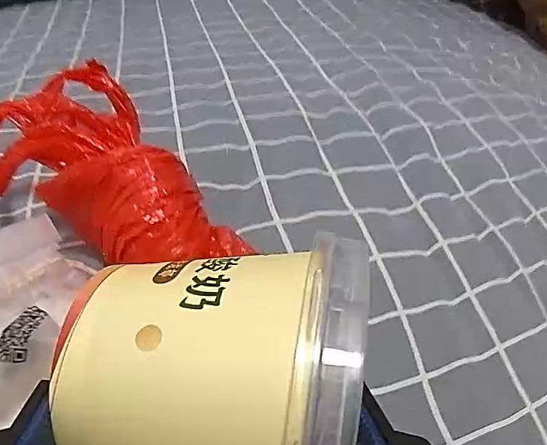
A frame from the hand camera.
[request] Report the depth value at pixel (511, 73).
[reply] 51.7 centimeters.
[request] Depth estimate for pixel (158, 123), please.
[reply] 35.1 centimeters.
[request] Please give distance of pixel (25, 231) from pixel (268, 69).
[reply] 31.4 centimeters.
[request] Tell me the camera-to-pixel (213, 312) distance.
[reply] 9.6 centimeters.
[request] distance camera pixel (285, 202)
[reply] 29.0 centimeters.
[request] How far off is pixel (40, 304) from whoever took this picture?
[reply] 16.1 centimeters.
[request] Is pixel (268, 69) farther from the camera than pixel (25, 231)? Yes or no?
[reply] Yes.
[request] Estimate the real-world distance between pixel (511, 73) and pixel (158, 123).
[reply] 43.1 centimeters.
